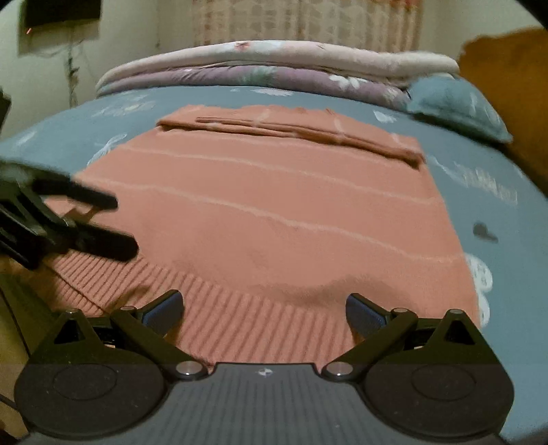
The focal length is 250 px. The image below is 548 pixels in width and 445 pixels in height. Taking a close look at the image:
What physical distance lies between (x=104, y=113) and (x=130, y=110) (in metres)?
0.119

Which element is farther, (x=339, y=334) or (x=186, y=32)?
(x=186, y=32)

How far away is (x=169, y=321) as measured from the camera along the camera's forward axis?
0.115 metres

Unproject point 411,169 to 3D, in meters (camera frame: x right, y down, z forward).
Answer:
(0.209, -0.094, 0.316)

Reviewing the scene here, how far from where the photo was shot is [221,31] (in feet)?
6.428

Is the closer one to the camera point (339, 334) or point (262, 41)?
point (339, 334)

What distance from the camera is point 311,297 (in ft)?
0.526

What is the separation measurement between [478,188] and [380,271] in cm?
34.7

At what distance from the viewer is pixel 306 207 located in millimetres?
234

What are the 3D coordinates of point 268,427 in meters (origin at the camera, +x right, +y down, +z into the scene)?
(0.000, 0.036, 0.037)

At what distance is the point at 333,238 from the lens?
0.663ft

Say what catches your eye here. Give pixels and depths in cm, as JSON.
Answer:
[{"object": "salmon-pink knitted sweater", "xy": [274, 212], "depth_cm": 22.5}, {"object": "curtain", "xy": [308, 20], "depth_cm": 173.0}, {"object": "blue pillow", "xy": [459, 106], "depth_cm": 59.8}, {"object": "blue bed sheet", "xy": [480, 191], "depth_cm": 32.0}]

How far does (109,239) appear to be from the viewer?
131 millimetres

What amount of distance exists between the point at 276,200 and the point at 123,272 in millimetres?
150

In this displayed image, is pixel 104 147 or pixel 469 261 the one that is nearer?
pixel 469 261

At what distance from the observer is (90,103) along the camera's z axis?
899mm

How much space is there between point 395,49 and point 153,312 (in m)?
2.673

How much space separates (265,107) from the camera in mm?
520
